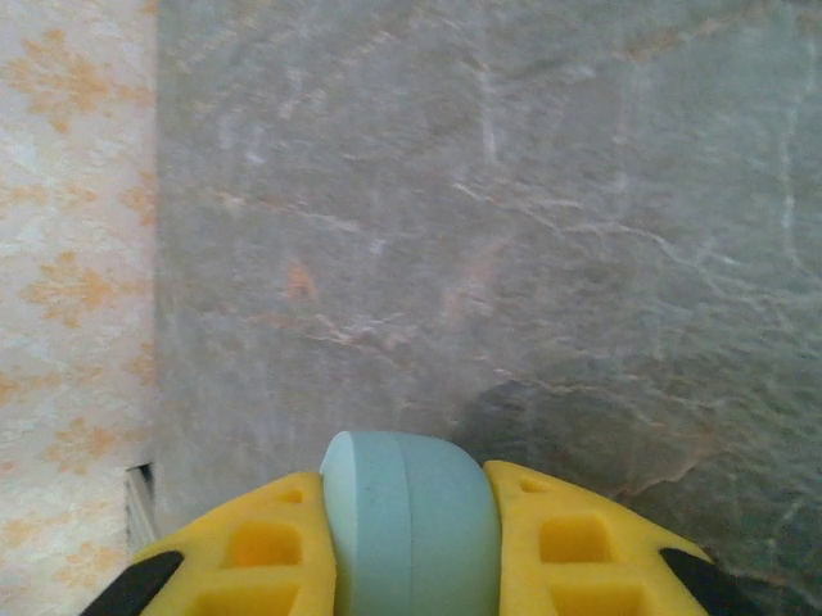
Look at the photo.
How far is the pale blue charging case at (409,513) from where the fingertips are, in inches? Approximately 1.1 inches
